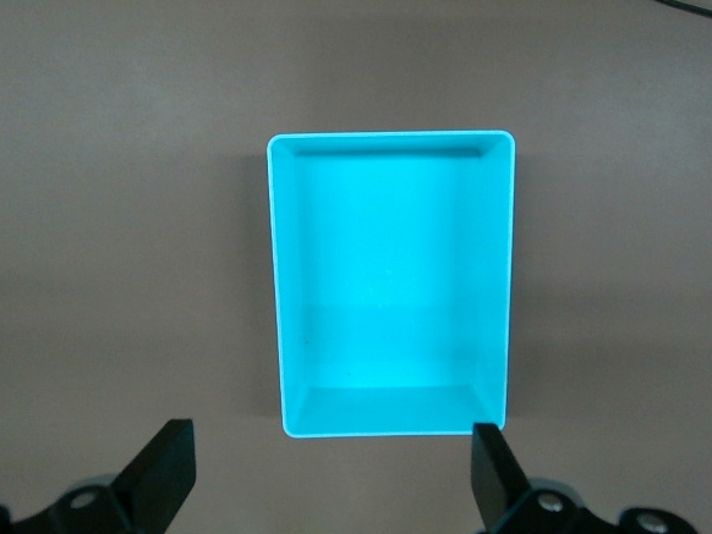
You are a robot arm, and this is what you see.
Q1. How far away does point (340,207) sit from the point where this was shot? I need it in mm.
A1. 560 millimeters

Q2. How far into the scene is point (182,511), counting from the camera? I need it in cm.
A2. 64.1 centimeters

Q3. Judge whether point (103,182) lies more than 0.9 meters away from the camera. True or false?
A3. false

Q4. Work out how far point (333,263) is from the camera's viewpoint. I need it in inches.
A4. 22.5 inches

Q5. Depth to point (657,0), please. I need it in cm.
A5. 51.4 centimeters

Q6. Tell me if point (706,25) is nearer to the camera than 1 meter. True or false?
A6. true

